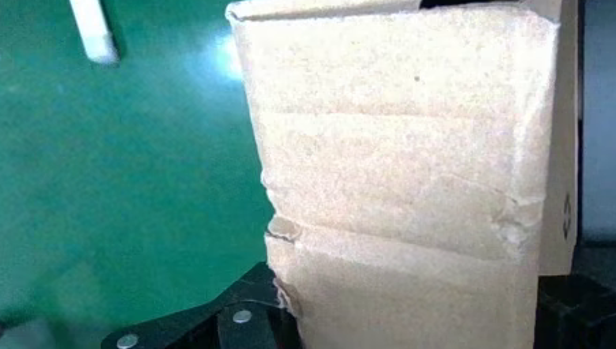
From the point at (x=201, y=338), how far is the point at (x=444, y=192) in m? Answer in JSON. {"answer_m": 0.061}
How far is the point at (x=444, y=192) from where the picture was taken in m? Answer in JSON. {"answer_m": 0.106}
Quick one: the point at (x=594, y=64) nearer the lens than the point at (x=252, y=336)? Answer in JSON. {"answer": false}
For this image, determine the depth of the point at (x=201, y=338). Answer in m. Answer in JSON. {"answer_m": 0.127}
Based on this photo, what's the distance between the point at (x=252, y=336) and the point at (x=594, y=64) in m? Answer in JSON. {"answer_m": 0.338}
